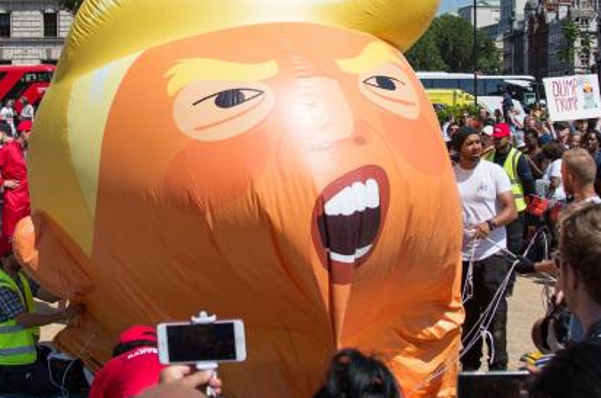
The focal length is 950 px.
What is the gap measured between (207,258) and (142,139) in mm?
847

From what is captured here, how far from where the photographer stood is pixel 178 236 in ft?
18.4

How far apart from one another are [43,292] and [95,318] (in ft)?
7.14

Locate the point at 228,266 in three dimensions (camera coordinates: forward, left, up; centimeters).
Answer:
(554, 42, -38)

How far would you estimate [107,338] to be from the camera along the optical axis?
6.76 metres

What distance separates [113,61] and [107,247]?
4.22 feet

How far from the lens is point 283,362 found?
603cm

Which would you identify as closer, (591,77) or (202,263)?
(202,263)

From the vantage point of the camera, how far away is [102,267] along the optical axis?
620 cm

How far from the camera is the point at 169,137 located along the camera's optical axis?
5638 millimetres

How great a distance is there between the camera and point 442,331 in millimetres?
6489

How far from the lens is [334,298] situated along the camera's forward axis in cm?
543

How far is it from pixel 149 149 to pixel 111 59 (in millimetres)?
1102

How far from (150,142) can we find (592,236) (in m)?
3.11

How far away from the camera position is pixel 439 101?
38.9m

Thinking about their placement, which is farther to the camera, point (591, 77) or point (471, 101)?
point (471, 101)

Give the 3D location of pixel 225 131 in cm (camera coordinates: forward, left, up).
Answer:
(550, 44, 39)

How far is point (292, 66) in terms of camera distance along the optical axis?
574 centimetres

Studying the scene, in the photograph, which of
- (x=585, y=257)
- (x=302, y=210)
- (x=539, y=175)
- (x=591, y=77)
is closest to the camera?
(x=585, y=257)

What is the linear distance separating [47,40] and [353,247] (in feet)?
193

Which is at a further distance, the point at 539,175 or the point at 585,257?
the point at 539,175

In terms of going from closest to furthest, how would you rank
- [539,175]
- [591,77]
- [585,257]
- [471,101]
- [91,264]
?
[585,257] → [91,264] → [539,175] → [591,77] → [471,101]

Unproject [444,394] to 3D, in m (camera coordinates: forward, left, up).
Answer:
(6.71, -0.98, -1.33)
